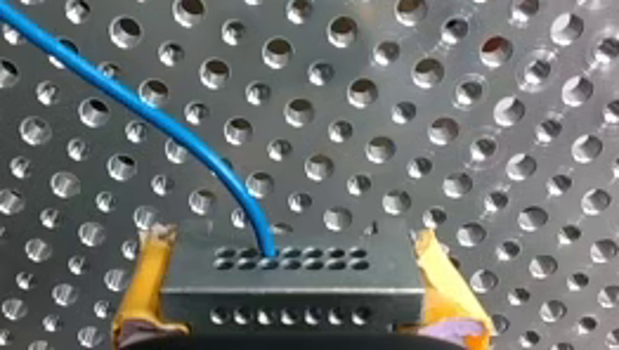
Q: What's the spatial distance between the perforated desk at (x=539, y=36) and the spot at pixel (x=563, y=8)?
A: 1.0 cm
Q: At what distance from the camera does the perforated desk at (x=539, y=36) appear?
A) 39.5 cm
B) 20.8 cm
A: B) 20.8 cm
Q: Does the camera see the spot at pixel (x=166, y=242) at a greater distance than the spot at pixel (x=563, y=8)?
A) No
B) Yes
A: A) No
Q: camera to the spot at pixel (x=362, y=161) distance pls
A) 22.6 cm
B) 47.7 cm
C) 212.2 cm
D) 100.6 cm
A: A) 22.6 cm
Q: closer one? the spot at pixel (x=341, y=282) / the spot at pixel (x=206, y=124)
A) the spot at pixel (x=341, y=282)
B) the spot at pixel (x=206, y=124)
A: A) the spot at pixel (x=341, y=282)
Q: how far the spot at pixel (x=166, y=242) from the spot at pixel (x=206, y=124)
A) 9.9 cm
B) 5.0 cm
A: A) 9.9 cm
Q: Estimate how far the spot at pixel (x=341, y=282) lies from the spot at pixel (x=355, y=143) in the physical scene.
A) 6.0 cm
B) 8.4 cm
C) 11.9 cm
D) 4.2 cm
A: C) 11.9 cm
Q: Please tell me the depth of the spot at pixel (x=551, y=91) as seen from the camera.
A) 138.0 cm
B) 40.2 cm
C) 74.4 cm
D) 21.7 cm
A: D) 21.7 cm
